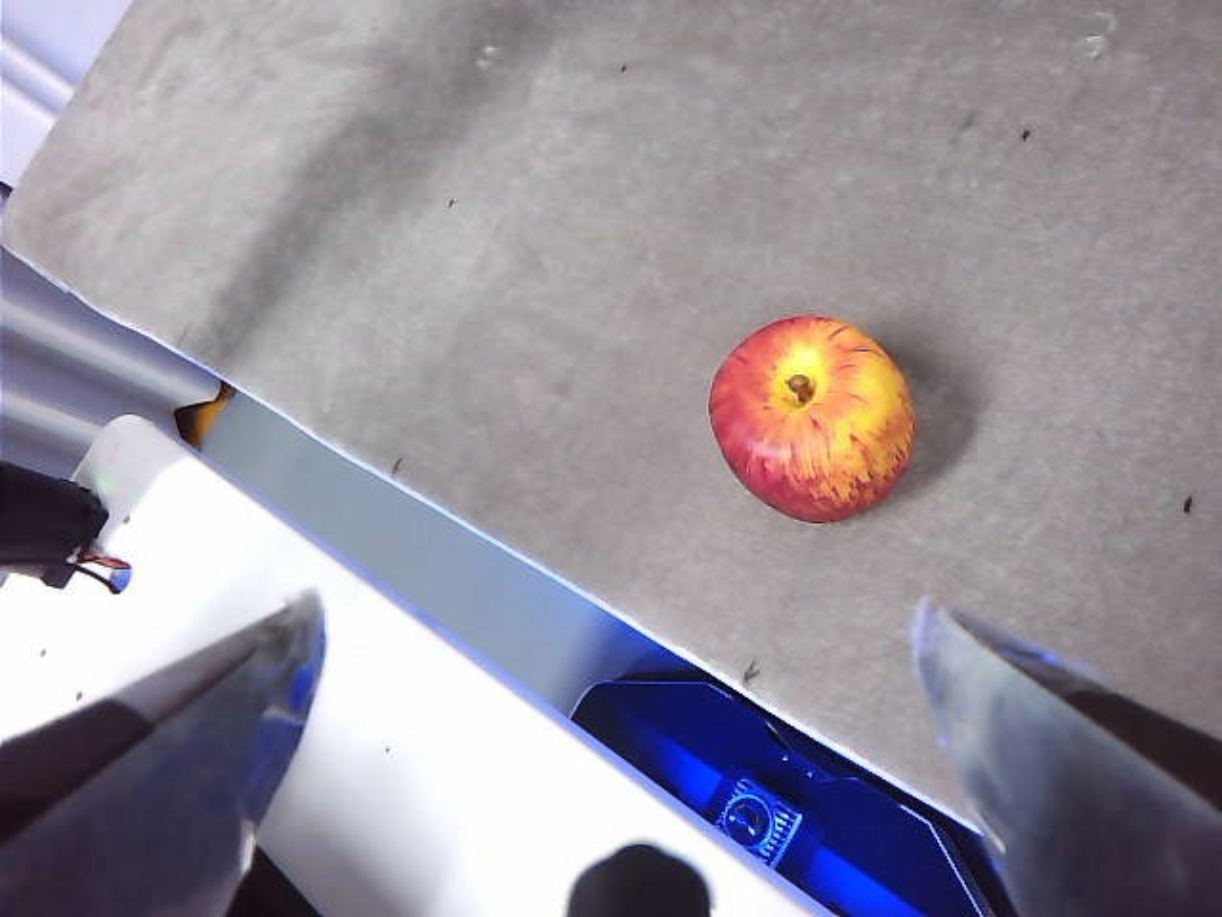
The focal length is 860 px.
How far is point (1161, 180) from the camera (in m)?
0.33
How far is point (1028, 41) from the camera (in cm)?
37.2
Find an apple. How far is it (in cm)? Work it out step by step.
Location: (812, 419)
Edge pixels: (741, 344), (891, 494)
Size in pixels = √((891 − 741)² + (494 − 344)²) = 212 px
Actual size ≈ 7.6 cm
Depth = focal length × actual size ÷ size in pixels = 860 × 7.6 ÷ 212 = 30.8 cm
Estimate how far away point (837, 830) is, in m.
0.87
